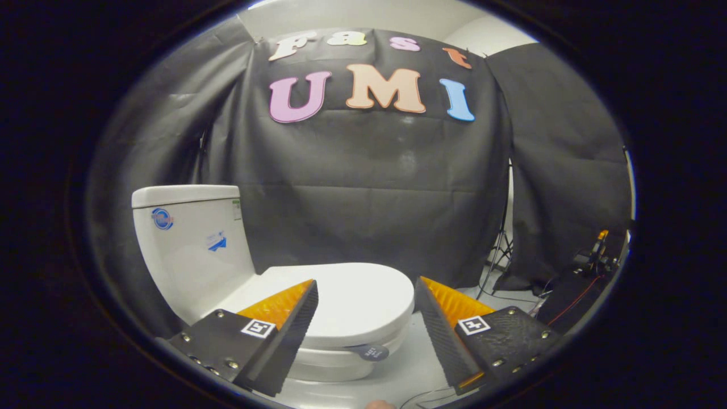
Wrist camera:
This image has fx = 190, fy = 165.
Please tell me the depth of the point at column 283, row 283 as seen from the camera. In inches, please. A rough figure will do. 17
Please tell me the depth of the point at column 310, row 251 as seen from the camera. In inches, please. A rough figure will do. 30
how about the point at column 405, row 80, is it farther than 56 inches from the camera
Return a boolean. False
